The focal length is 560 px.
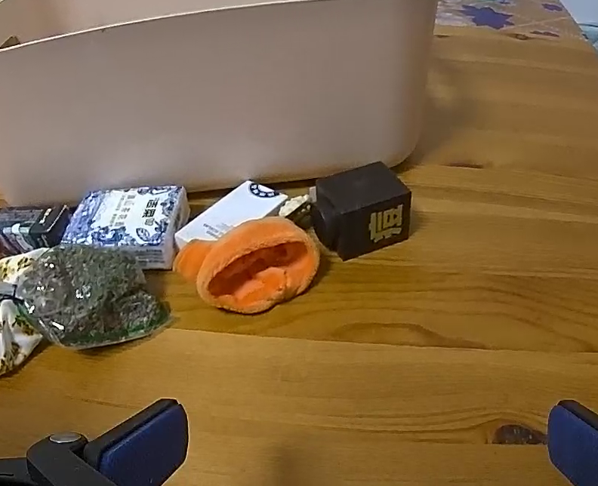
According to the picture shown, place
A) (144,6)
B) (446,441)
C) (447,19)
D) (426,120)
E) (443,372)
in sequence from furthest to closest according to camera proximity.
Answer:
1. (447,19)
2. (144,6)
3. (426,120)
4. (443,372)
5. (446,441)

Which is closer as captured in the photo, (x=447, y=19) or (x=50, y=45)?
(x=50, y=45)

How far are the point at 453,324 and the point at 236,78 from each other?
0.530ft

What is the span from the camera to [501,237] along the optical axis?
295 mm

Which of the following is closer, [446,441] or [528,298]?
[446,441]

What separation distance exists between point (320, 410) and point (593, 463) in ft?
0.455

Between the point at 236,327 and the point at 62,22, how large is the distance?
32.8cm

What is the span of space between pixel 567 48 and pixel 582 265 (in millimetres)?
336

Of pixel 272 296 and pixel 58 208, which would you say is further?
pixel 58 208

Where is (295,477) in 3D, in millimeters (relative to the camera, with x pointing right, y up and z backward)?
(-3, -89, -202)

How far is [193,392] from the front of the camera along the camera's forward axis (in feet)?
0.772

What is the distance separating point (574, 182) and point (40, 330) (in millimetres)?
318

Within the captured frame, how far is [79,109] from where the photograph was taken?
0.924 ft

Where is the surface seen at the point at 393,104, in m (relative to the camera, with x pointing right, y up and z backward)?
(0.050, 0.077, -0.303)

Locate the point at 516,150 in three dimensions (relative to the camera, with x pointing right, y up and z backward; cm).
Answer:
(14.6, 6.4, -35.9)

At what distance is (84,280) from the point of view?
0.818ft

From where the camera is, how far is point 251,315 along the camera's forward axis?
26.6 cm

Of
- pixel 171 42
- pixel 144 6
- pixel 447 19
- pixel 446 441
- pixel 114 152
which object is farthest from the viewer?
pixel 447 19

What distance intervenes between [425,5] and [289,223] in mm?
132

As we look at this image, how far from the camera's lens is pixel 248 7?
0.823ft

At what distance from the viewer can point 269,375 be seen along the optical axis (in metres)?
0.240

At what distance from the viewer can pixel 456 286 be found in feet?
0.886

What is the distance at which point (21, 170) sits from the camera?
1.013ft
